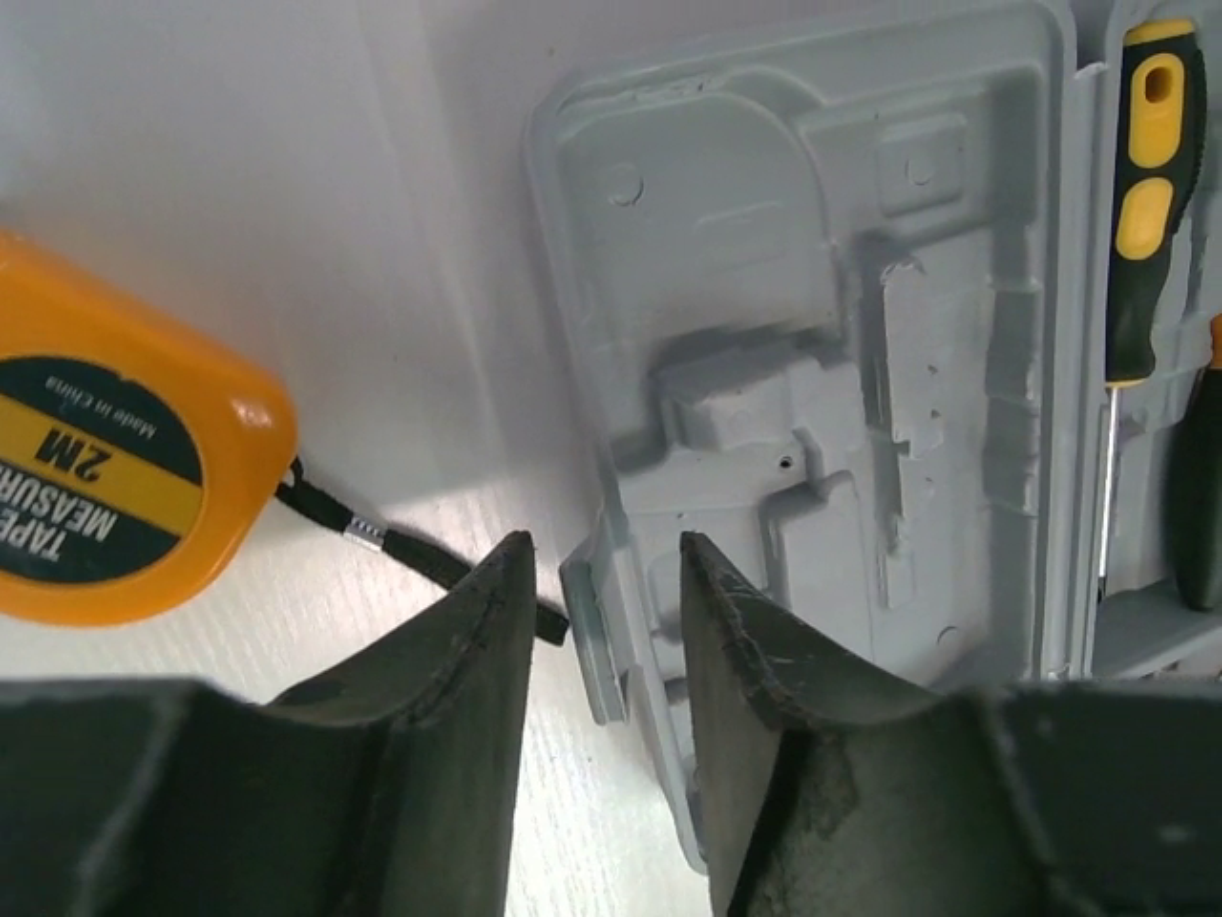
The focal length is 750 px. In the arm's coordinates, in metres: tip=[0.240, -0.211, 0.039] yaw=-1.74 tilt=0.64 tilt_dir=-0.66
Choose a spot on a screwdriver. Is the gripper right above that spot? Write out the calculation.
Screwdriver: at (1159, 138)
Where the gripper would land: (603, 550)
Gap right in the picture ≈ 0.131 m
Gap up in the picture ≈ 0.079 m
Picture right, in the arm's axes = (cos(yaw), sin(yaw)) = (cos(-1.74), sin(-1.74)) = (-0.168, -0.986)
Picture up, in the arm's axes = (-sin(yaw), cos(yaw)) = (0.986, -0.168)
Move = gap right * picture right + gap up * picture up = 0.131 * (-0.168, -0.986) + 0.079 * (0.986, -0.168) = (0.056, -0.142) m
New position = tip + move = (0.240, -0.211) + (0.056, -0.142) = (0.296, -0.353) m
Distance to move = sqrt(0.056^2 + (-0.142)^2) = 0.153 m
Lined up (within 0.02 m)? 0.153 >= 0.02, so no
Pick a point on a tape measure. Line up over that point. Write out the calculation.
Tape measure: at (146, 440)
Where the gripper would land: (603, 550)
Gap right in the picture ≈ -0.078 m
Gap up in the picture ≈ 0.029 m
Picture right, in the arm's axes = (cos(yaw), sin(yaw)) = (cos(-1.74), sin(-1.74)) = (-0.168, -0.986)
Picture up, in the arm's axes = (-sin(yaw), cos(yaw)) = (0.986, -0.168)
Move = gap right * picture right + gap up * picture up = -0.078 * (-0.168, -0.986) + 0.029 * (0.986, -0.168) = (0.042, 0.072) m
New position = tip + move = (0.240, -0.211) + (0.042, 0.072) = (0.282, -0.139) m
Distance to move = sqrt(0.042^2 + 0.072^2) = 0.083 m
Lined up before the move (within 0.02 m)? 0.083 >= 0.02, so no
